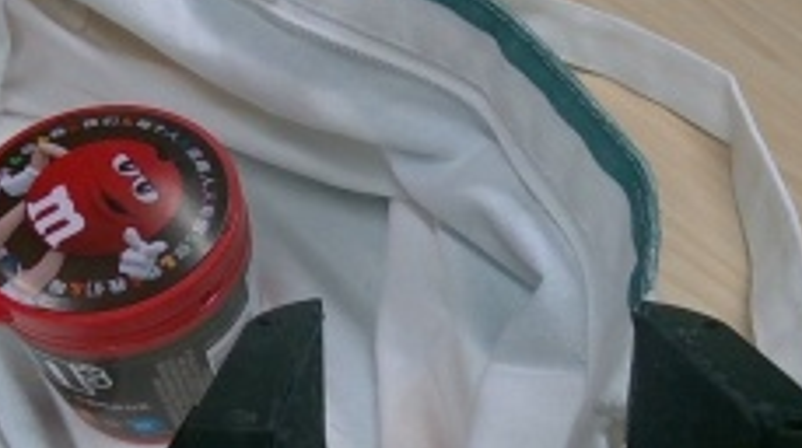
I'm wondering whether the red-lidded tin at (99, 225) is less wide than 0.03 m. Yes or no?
No.
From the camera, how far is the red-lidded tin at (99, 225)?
The red-lidded tin at (99, 225) is at a depth of 17.1 cm.
